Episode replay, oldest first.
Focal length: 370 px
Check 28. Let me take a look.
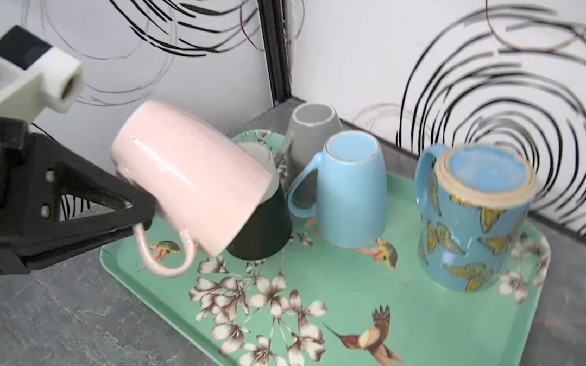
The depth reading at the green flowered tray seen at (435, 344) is 32cm.
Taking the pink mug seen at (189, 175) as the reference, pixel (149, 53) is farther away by 33cm.
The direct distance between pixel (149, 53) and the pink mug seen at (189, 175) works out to 40cm.
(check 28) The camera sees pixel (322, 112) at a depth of 46cm.
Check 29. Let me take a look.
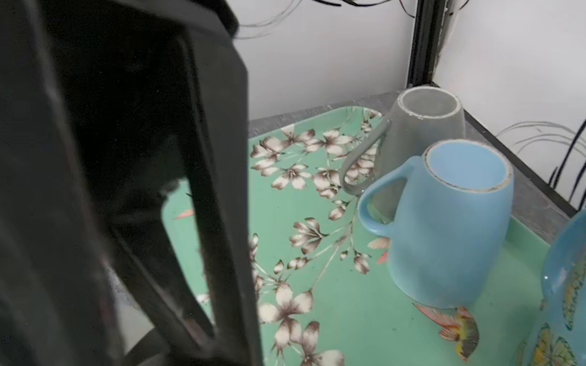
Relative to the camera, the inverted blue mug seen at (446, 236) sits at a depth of 25cm.
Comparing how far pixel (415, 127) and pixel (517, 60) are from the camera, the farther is pixel (517, 60).
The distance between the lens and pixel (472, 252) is 25cm.
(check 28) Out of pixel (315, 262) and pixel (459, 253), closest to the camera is pixel (459, 253).
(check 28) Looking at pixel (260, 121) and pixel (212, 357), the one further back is pixel (260, 121).
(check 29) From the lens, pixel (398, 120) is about 31cm away.
